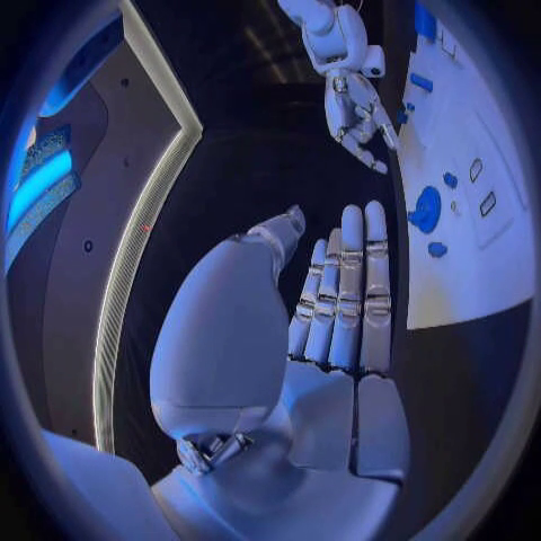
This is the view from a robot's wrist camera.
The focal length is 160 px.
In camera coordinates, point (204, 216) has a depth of 90.3 centimetres.
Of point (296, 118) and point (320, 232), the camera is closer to point (320, 232).
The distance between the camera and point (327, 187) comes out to 74.7 centimetres.
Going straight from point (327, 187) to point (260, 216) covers 38.3 centimetres.
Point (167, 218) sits 100.7 centimetres from the camera.
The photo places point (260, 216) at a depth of 79.5 centimetres.
